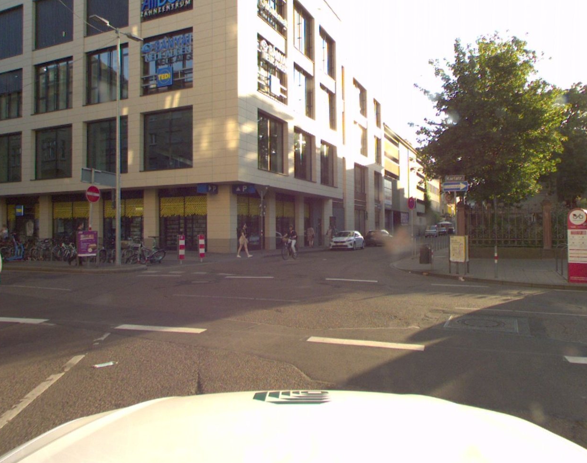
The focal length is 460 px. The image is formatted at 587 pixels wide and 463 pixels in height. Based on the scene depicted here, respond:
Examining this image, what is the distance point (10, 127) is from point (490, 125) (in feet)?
99.4

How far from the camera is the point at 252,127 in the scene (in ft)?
81.9

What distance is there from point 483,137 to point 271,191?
496 inches

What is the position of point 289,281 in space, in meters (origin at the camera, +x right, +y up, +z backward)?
(-0.15, -1.45, -13.63)

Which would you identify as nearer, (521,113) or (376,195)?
(521,113)

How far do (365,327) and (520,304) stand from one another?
14.5 ft

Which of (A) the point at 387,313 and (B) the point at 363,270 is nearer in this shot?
(A) the point at 387,313

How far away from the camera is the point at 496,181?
19695mm

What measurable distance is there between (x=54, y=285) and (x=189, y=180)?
1261cm

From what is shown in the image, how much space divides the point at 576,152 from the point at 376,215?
27.6 m

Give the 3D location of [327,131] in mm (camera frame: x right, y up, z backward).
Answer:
(2555, 7682, -35710)

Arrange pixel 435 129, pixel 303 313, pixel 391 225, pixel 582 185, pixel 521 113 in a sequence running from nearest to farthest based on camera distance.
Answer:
1. pixel 303 313
2. pixel 521 113
3. pixel 435 129
4. pixel 582 185
5. pixel 391 225

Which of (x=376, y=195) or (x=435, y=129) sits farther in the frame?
(x=376, y=195)

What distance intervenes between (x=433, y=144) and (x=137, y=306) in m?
16.4

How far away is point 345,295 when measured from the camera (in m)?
10.7

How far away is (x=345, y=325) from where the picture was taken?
23.7 ft

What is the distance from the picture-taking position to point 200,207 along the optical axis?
26.7 metres

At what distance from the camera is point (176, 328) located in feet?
23.9

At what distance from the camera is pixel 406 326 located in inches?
286

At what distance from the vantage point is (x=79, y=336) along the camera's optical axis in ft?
22.4

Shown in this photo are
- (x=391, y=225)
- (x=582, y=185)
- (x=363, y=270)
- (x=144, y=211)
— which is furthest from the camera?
(x=391, y=225)

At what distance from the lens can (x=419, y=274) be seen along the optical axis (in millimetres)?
16506

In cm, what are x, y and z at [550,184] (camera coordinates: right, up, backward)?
(3420, 632, -6211)
